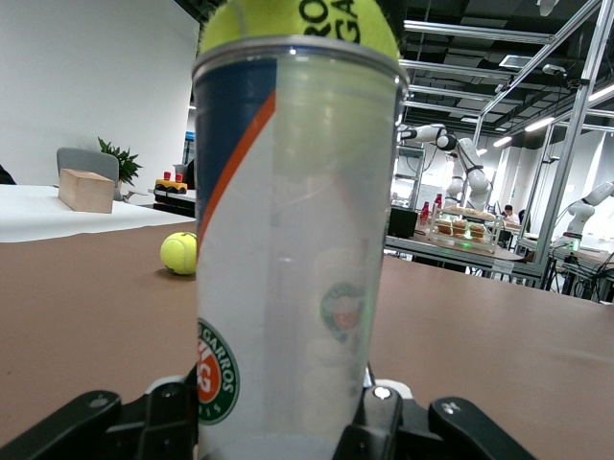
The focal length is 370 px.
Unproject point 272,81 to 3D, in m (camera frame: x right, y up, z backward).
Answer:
(-0.009, 0.037, -0.090)

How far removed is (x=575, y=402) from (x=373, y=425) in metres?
0.403

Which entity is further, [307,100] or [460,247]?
[460,247]

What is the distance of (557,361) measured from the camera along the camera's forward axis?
1.588 feet

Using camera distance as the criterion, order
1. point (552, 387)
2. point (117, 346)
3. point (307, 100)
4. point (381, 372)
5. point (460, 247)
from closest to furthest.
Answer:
point (307, 100), point (117, 346), point (381, 372), point (552, 387), point (460, 247)

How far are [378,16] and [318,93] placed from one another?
2.5 centimetres

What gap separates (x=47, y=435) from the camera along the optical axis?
0.305 feet

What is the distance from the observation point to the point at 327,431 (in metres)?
0.107

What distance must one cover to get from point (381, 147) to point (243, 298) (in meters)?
0.055

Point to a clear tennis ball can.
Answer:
[298,241]

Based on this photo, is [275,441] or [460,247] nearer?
[275,441]

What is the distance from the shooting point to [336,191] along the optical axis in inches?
3.79

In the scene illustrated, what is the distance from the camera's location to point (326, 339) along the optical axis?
0.103 m

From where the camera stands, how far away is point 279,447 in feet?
0.343

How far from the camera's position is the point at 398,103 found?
10.3cm

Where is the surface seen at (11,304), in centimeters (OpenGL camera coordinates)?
(-30.4, -7.1, -37.5)

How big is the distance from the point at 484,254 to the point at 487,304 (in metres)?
1.007

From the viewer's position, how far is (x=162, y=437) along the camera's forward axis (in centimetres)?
8.7
